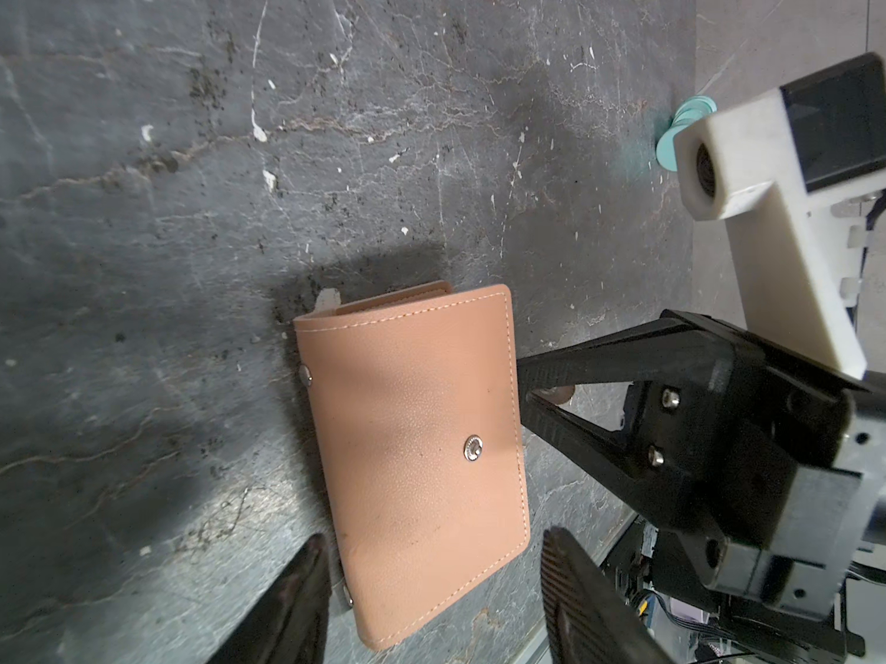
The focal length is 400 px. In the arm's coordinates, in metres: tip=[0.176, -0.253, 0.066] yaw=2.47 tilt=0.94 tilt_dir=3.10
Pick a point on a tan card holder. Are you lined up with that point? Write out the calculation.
Tan card holder: at (407, 357)
Going straight down, the gripper lands at: (337, 516)
Gap right in the picture ≈ 0.016 m
Gap up in the picture ≈ 0.046 m
Picture right, in the arm's axes = (cos(yaw), sin(yaw)) = (cos(2.47), sin(2.47)) = (-0.783, 0.622)
Picture up, in the arm's axes = (-sin(yaw), cos(yaw)) = (-0.622, -0.783)
Move = gap right · picture right + gap up · picture up = 0.016 · (-0.783, 0.622) + 0.046 · (-0.622, -0.783) = (-0.041, -0.026) m
New position = tip + move = (0.176, -0.253) + (-0.041, -0.026) = (0.135, -0.279) m
Distance to move = √((-0.041)² + (-0.026)²) = 0.049 m
Lined up (within 0.02 m)? 0.049 ≥ 0.02, so no
